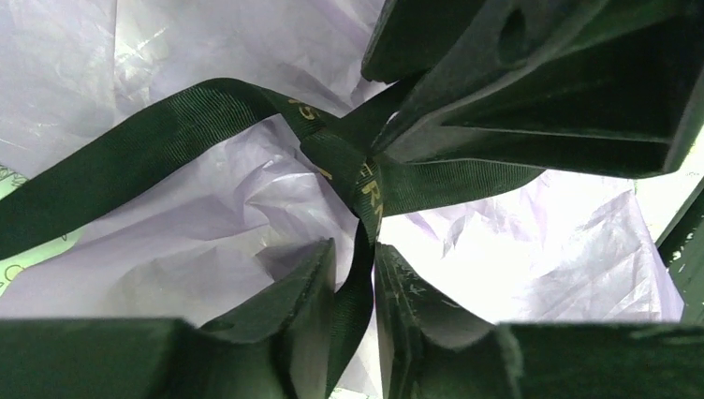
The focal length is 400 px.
Q: Is point <256, 117> nearer the camera than point <482, 26>, or is it the reverse?
A: That's point <482, 26>.
Q: Is point <142, 193> nearer the camera than point <282, 319>, or is it the reverse?
A: That's point <282, 319>.
Q: Is point <234, 258> nearer the camera than point <629, 233>, or is it the reverse?
A: That's point <234, 258>.
Q: Need depth of point <212, 103> from the camera. Roughly is fine.
A: Maybe 146 mm.
Q: Please determine how far apart point <142, 193> and point <234, 258> are. Roughly is fine.
A: Around 52 mm, point to point.
